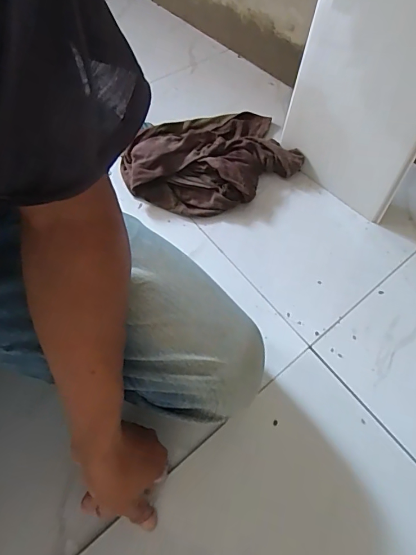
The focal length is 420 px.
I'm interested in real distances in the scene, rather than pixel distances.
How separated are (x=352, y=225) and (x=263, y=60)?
1.494 feet

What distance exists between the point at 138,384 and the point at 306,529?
0.753 ft

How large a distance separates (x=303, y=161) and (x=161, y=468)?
498 millimetres

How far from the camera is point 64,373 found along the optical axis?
14.55 inches

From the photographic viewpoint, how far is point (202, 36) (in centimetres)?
95.0

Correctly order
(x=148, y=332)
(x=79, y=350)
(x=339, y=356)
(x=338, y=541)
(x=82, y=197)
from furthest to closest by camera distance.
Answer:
(x=339, y=356) → (x=338, y=541) → (x=148, y=332) → (x=79, y=350) → (x=82, y=197)

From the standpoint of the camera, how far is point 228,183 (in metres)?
0.649

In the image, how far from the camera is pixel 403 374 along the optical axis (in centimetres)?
55.2

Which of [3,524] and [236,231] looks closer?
[3,524]

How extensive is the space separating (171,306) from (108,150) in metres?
0.211

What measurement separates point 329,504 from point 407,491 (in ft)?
0.279

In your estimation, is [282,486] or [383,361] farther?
[383,361]

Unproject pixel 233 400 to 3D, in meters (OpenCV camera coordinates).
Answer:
(0.024, 0.109, 0.425)

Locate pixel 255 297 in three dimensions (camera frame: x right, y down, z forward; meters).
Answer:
(0.067, 0.022, 0.597)

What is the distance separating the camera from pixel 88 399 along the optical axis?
37.4 cm

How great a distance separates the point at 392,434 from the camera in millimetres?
517

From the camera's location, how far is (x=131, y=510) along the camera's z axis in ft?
1.422

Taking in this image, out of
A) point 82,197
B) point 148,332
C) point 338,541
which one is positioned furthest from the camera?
point 338,541

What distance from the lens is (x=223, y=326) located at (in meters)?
0.424

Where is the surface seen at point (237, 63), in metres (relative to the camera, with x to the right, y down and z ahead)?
(0.069, -0.497, 0.888)

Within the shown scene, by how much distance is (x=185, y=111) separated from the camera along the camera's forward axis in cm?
84.3

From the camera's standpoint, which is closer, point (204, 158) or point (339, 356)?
point (339, 356)

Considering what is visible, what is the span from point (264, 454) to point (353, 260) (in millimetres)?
287
